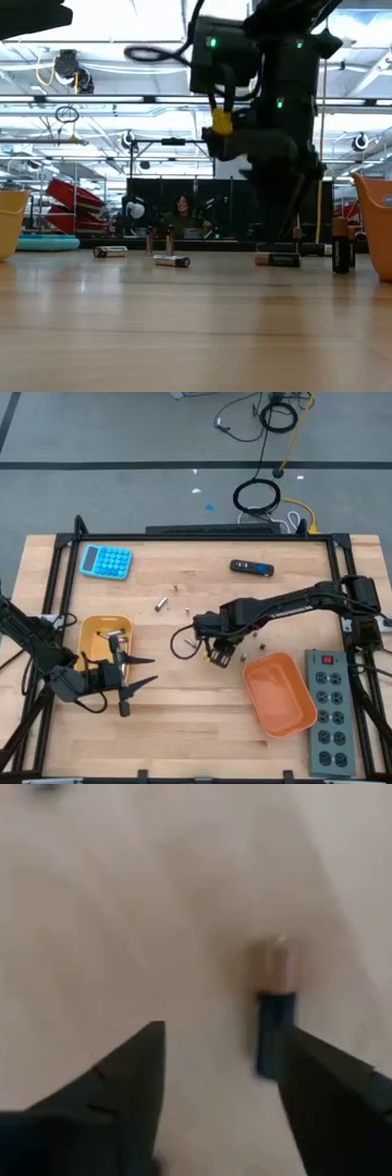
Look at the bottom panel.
(1) Please give the three-axis offset from the jaws to the copper-and-black battery located at (271, 1005). (in cm) Return JSON. Positive means left and down and forward.
Solution: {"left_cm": -1.8, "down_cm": 0.0, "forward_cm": 1.8}
